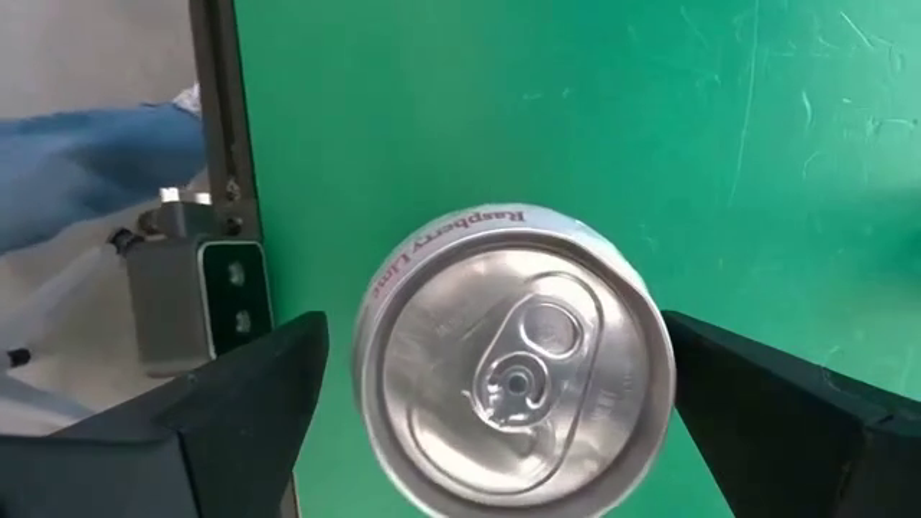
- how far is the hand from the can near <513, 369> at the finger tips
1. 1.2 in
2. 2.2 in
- 1
